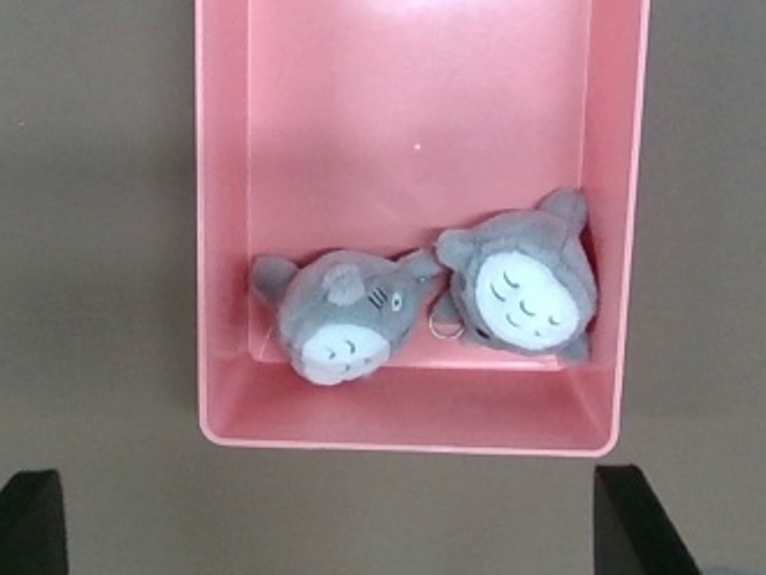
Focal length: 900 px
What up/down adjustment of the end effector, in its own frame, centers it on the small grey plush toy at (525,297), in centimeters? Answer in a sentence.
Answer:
The gripper's vertical error to the small grey plush toy at (525,297), expressed in its own frame, is 6.5 centimeters down.
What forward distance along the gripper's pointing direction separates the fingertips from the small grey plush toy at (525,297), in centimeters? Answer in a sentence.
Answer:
Only counting the approach direction, the small grey plush toy at (525,297) is forward of the fingertip plane by 35.9 centimeters.
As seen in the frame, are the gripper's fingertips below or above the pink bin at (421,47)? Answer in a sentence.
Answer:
In the frame, the gripper's fingertips are below the pink bin at (421,47).
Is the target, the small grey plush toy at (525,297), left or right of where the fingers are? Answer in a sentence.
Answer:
With respect to the fingers, the small grey plush toy at (525,297) is located on the right.
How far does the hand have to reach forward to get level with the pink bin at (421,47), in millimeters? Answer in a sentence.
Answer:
The pink bin at (421,47) lies ahead of the gripper tips, along the gripper axis, by 425 millimeters.
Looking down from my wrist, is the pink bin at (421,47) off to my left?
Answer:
no
